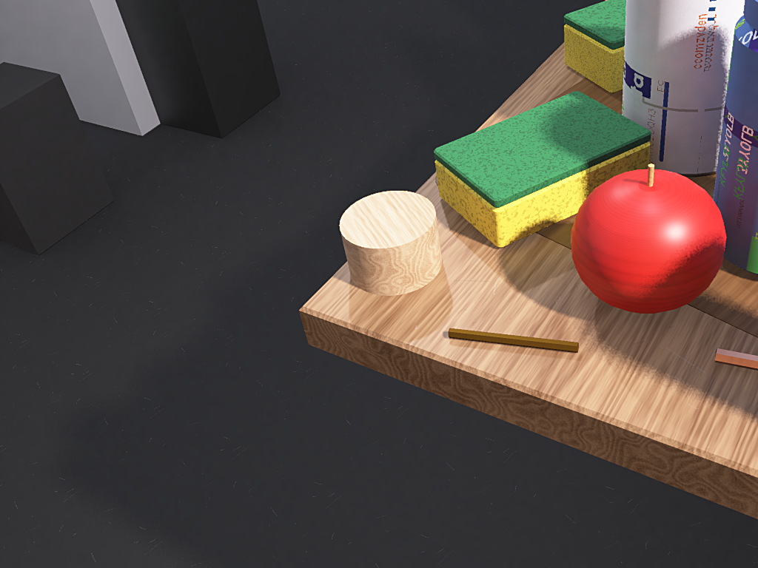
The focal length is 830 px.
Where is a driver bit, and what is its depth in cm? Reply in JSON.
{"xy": [514, 340], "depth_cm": 38.5}
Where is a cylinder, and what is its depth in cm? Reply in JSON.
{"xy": [391, 242], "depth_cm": 41.1}
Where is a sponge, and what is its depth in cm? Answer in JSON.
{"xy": [537, 165], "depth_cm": 44.0}
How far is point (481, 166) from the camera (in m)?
0.448
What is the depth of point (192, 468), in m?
1.196
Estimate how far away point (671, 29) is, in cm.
41.3
